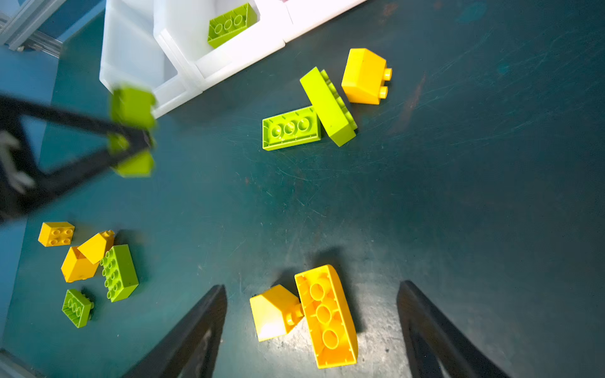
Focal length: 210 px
<question>For a straight-on approach to the larger yellow lego at (326, 311), what lateral and vertical repositioning does the gripper need first (metres)?</question>
<answer>0.015 right / 0.077 down</answer>
<question>In the approach direction, what's the distance between the fingertips and the larger yellow lego at (326, 311) (metres)? Digits only.</question>
<answer>0.048</answer>
<question>Suppose you drive the end effector forward by 0.09m. Would you still come up short of the green brick at (118, 272)? (yes/no)</question>
<answer>Yes.</answer>
<question>Horizontal alignment with the green brick at (118, 272) requires moving which way, left or right?</question>
<answer>left</answer>
